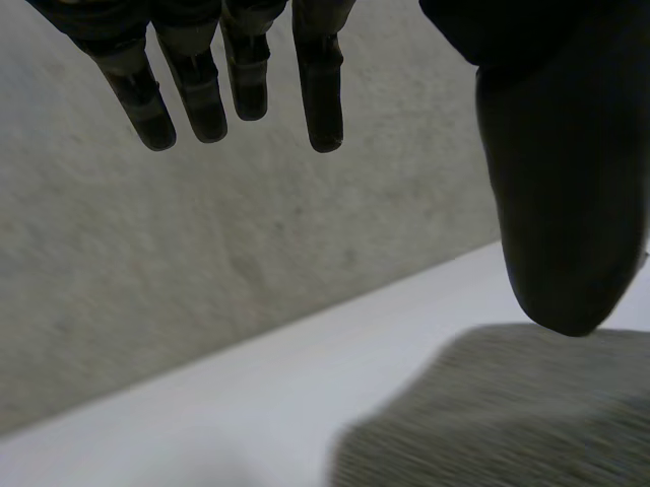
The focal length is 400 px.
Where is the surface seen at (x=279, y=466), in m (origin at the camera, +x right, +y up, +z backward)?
(-0.035, -0.167, -0.301)

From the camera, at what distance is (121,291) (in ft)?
1.657

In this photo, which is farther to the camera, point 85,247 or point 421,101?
point 421,101

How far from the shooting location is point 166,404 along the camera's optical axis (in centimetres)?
44.5

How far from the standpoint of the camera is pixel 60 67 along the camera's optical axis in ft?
1.561

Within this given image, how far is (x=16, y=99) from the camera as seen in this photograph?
1.490 feet

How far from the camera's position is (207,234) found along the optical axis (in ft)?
1.845

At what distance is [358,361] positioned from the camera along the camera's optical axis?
436mm

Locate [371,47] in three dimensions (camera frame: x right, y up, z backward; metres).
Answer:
(0.082, 0.361, -0.716)

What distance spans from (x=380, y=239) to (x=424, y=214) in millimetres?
119

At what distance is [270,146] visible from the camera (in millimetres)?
613

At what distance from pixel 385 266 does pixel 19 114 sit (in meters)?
0.564

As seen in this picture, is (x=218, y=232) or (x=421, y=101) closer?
(x=218, y=232)

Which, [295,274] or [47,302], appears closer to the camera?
[47,302]

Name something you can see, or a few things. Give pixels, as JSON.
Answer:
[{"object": "towel", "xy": [508, 427]}]

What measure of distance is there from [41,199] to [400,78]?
61.3cm

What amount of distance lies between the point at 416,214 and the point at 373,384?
448 mm

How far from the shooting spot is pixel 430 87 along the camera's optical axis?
789mm
